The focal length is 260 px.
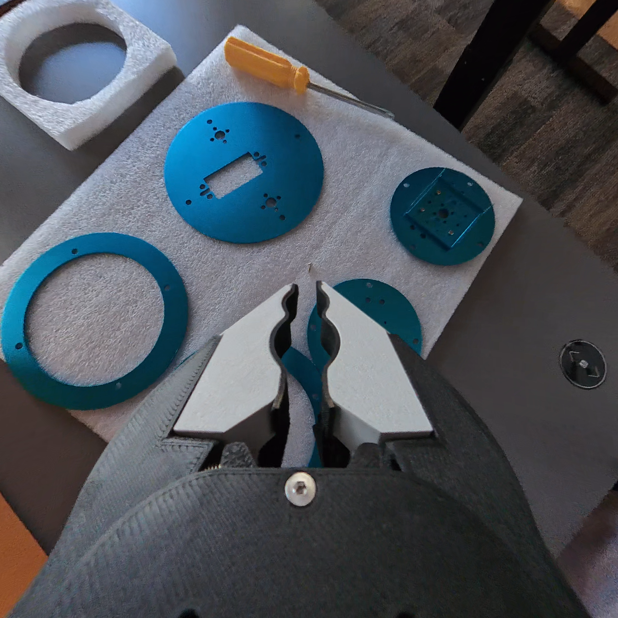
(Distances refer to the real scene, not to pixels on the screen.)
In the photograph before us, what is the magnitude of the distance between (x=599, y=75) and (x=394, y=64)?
84.0 centimetres

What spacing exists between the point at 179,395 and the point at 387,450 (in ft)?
0.188

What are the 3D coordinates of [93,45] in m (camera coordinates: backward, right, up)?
(-0.218, -0.181, 0.221)

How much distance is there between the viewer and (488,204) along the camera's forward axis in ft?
0.653

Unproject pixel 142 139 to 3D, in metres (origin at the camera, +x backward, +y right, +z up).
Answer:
(-0.201, -0.130, 0.132)

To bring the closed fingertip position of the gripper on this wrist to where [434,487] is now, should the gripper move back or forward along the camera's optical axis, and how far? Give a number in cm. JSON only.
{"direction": "back", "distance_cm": 10.2}

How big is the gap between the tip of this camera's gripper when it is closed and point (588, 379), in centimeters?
21.4

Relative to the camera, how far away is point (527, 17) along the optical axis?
0.403 m

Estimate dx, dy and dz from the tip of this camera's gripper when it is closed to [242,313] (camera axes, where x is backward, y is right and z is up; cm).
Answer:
(-2.8, -4.6, -1.8)

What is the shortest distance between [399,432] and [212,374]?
5.5 centimetres

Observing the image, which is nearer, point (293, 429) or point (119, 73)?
point (293, 429)

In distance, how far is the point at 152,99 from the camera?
0.212 metres

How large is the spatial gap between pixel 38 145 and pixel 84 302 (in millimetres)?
135

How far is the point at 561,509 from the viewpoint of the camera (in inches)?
6.72

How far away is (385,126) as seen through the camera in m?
0.213

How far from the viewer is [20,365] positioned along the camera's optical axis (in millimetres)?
168

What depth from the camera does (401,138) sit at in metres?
0.211

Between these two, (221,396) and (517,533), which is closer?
(517,533)

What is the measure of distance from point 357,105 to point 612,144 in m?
1.564

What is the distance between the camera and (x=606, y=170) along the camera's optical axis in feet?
3.418

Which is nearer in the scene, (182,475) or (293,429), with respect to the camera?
(182,475)

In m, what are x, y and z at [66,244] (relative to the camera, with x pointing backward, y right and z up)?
(-0.183, -0.171, 0.045)

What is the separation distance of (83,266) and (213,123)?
0.145 meters

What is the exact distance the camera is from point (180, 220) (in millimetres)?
191

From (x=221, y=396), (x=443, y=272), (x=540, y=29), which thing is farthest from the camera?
(x=540, y=29)

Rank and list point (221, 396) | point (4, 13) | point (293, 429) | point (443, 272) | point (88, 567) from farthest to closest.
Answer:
point (4, 13), point (443, 272), point (293, 429), point (221, 396), point (88, 567)

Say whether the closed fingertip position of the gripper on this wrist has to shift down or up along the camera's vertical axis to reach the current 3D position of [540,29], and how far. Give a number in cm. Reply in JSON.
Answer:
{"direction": "up", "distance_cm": 116.8}
